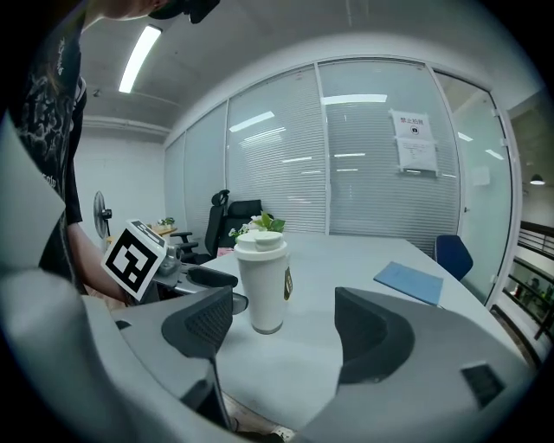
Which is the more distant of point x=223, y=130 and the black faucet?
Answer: I can't spot any black faucet.
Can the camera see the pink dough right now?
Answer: No.
So how far away from us is the cup in this picture?
Answer: About 190 millimetres.
